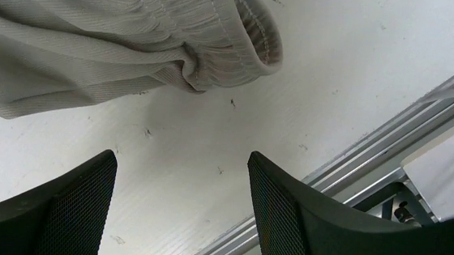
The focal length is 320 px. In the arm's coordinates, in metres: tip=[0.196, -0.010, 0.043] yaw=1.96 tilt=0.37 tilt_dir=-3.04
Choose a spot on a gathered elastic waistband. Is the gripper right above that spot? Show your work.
Gathered elastic waistband: pixel (178, 28)
Spot straight below the gripper: (176, 117)
Gap right in the picture ≈ 0.000 m
Gap up in the picture ≈ 0.058 m
Picture right, in the arm's axes = (cos(yaw), sin(yaw)) = (cos(1.96), sin(1.96)) = (-0.379, 0.925)
Picture up, in the arm's axes = (-sin(yaw), cos(yaw)) = (-0.925, -0.379)
Move = gap right * picture right + gap up * picture up = 0.000 * (-0.379, 0.925) + 0.058 * (-0.925, -0.379) = (-0.054, -0.022) m
Target = tip + move = (0.196, -0.010) + (-0.054, -0.022) = (0.142, -0.032) m
Length of the move = sqrt((-0.054)^2 + (-0.022)^2) = 0.058 m
Lined up (within 0.02 m)? 0.058 >= 0.02, so no
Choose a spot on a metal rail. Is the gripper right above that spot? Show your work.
Metal rail: pixel (357, 158)
Spot straight below the gripper: (176, 117)
Gap right in the picture ≈ 0.130 m
Gap up in the picture ≈ -0.047 m
Picture right, in the arm's axes = (cos(yaw), sin(yaw)) = (cos(1.96), sin(1.96)) = (-0.379, 0.925)
Picture up, in the arm's axes = (-sin(yaw), cos(yaw)) = (-0.925, -0.379)
Move = gap right * picture right + gap up * picture up = 0.130 * (-0.379, 0.925) + (-0.047) * (-0.925, -0.379) = (-0.006, 0.138) m
Target = tip + move = (0.196, -0.010) + (-0.006, 0.138) = (0.190, 0.128) m
Length of the move = sqrt((-0.006)^2 + 0.138^2) = 0.138 m
Lined up (within 0.02 m)? 0.138 >= 0.02, so no
